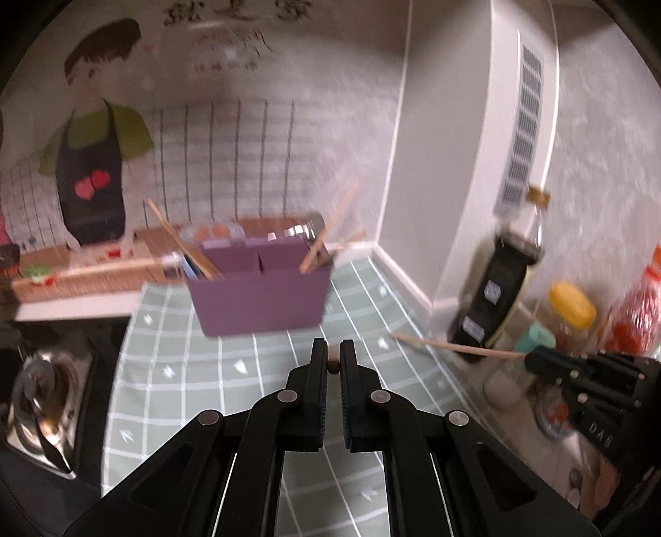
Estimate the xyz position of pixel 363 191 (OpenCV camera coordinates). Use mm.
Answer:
(56, -158, 434)

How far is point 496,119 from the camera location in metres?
0.214

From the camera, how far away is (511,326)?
0.381 metres

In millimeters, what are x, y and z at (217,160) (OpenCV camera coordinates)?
(-173, -180, 326)

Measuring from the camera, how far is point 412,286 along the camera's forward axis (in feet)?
1.301

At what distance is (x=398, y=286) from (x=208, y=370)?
31.7 centimetres

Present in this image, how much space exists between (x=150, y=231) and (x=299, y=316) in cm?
29.2

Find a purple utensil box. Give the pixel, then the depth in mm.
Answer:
(260, 302), 310 mm

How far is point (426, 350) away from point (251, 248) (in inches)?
11.33

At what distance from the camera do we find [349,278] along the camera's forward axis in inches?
18.27

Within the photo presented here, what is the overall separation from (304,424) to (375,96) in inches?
17.62

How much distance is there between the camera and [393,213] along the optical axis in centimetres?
43.7

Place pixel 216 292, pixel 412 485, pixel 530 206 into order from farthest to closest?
pixel 530 206
pixel 216 292
pixel 412 485

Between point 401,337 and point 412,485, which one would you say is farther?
point 401,337

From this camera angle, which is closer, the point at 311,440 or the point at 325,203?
the point at 311,440

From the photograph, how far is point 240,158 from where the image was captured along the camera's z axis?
0.337m

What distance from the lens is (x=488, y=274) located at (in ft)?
0.919

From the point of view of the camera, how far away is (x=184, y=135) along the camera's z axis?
28.5 centimetres
